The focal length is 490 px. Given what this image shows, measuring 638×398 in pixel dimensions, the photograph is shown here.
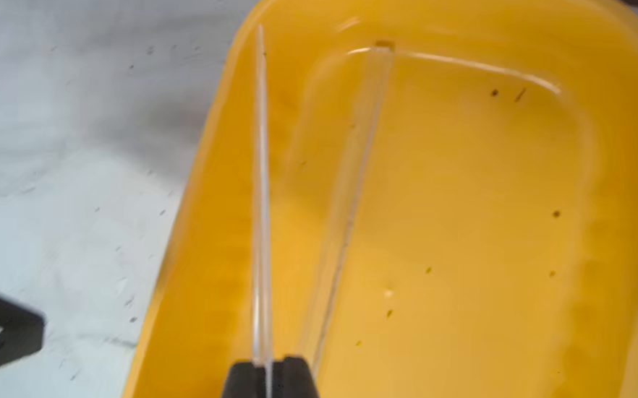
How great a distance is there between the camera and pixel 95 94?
32.1 centimetres

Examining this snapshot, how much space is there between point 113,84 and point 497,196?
0.811ft

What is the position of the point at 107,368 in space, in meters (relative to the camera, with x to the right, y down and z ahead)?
(-0.128, 0.093, 0.299)

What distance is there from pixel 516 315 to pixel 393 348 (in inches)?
2.13

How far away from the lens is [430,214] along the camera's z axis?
23.8 cm

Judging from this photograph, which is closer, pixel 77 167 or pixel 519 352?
pixel 519 352

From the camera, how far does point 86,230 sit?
0.314 meters

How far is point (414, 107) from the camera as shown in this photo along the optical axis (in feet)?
0.796

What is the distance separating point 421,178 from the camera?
0.240 m

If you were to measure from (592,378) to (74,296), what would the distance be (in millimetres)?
279

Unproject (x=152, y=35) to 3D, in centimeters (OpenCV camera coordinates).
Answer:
(-11.4, -10.4, 30.9)

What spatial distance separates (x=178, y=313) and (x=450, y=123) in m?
0.150

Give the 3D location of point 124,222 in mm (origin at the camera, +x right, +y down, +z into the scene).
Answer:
(-124, 13, 303)

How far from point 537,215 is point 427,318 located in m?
0.063

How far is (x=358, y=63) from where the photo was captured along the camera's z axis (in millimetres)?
252

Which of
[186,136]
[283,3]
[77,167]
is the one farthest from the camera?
[77,167]

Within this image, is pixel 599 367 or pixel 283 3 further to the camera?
pixel 283 3

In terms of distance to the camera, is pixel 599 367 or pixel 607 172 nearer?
pixel 599 367

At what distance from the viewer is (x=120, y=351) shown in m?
0.296

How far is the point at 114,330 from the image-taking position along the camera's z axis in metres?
0.299

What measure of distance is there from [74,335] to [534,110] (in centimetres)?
28.9

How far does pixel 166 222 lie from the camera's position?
292mm

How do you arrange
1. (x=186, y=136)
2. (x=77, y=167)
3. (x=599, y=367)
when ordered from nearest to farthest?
(x=599, y=367) < (x=186, y=136) < (x=77, y=167)
